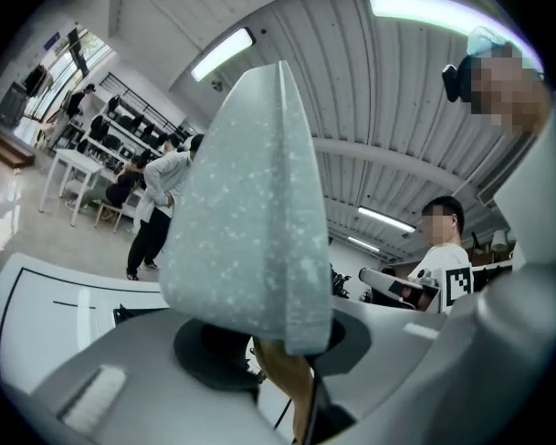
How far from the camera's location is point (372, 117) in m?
1.32

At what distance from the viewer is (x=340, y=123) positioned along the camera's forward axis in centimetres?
167.9

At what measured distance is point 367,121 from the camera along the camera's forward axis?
1417 millimetres

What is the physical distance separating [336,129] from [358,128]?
32.8cm

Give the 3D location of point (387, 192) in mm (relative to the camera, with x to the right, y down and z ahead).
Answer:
(2298, -636, 2438)

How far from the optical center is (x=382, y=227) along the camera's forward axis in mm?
3918

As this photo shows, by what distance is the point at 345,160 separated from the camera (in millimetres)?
2368

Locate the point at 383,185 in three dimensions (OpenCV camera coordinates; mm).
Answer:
(2127, -736, 2347)

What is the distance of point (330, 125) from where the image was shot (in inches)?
70.62

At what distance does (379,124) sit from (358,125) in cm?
29.6

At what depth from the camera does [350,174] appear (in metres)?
2.67

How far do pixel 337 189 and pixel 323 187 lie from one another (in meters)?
0.41

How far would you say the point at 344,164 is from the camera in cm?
247.3

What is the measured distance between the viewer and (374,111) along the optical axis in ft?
4.03

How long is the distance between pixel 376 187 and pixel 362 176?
425 millimetres

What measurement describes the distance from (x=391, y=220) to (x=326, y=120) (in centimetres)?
254.3

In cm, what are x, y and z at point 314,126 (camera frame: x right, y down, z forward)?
(60.2, -156.2, 195.3)

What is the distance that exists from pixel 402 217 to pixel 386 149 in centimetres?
214.3
